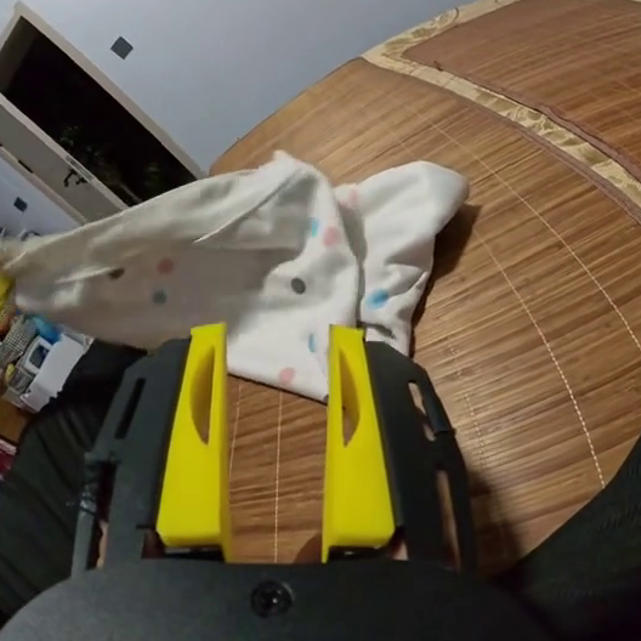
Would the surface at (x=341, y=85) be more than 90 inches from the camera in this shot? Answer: No.
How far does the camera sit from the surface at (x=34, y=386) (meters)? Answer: I'd estimate 2.006 meters.
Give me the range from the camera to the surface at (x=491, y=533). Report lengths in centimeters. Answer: Roughly 18.0 centimeters.
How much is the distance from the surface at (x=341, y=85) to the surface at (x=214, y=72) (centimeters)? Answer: approx 107.0 centimeters
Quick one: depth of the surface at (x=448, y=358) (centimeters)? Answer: Estimated at 27.5 centimeters.
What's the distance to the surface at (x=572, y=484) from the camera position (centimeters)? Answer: 16.8 centimeters, roughly.
